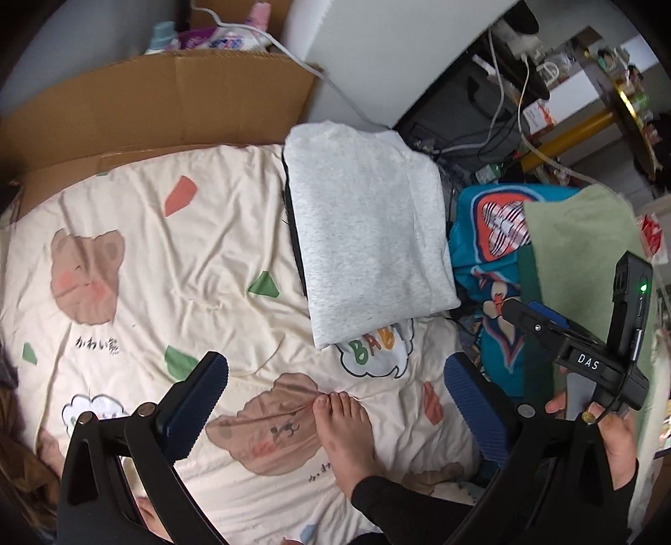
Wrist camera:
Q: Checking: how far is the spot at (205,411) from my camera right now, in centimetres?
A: 8.6
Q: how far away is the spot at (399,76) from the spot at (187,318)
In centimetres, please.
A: 52.0
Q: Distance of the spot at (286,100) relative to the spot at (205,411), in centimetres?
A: 43.6
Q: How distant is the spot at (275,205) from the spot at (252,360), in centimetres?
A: 26.7
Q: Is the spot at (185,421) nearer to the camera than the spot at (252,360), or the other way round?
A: spot at (185,421)
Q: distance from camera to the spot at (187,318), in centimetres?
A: 35.9
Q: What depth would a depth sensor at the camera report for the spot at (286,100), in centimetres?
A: 34.6
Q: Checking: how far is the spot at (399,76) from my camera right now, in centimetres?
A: 31.8
